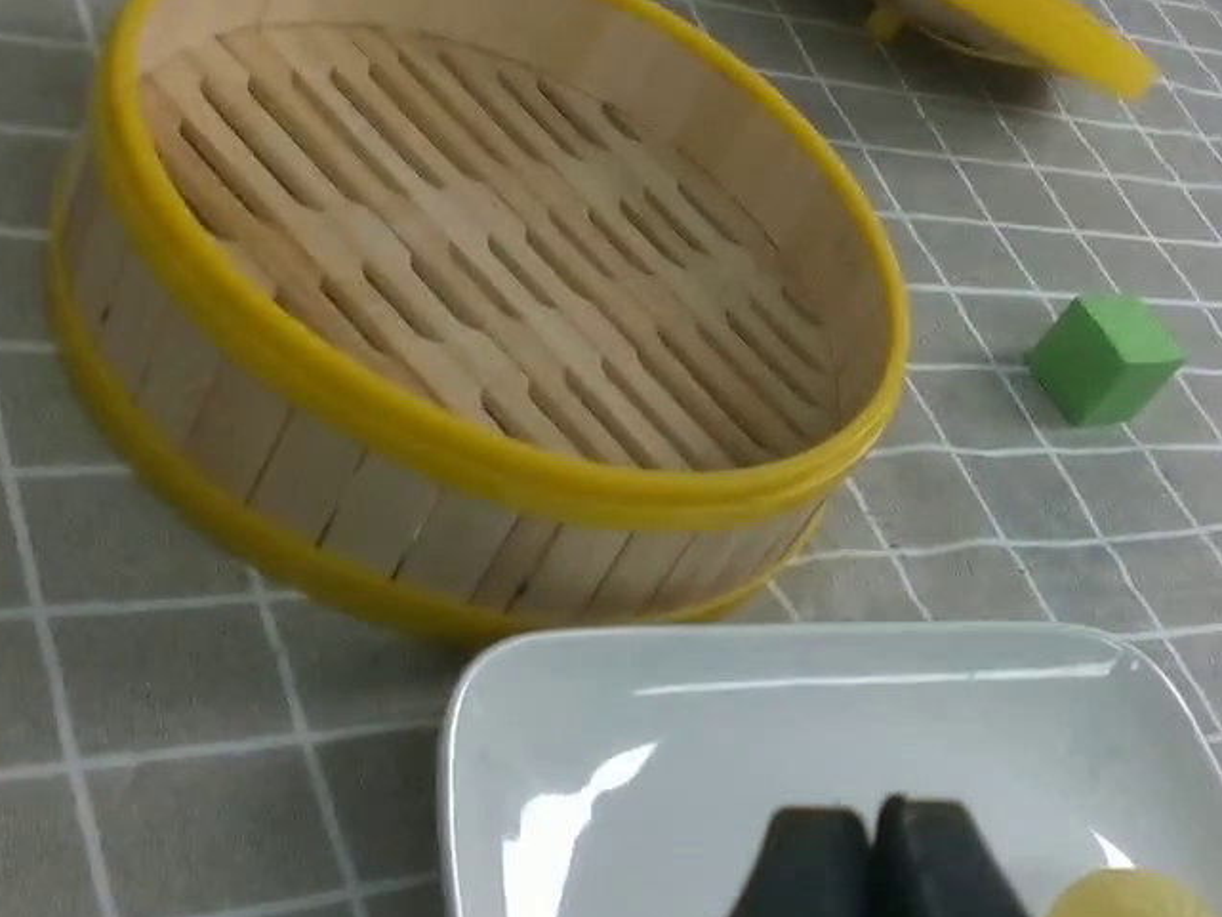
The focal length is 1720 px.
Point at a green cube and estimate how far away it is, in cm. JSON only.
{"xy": [1104, 355], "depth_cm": 59.7}
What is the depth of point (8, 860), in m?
0.337
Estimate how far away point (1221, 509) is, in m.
0.633
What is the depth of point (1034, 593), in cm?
54.6
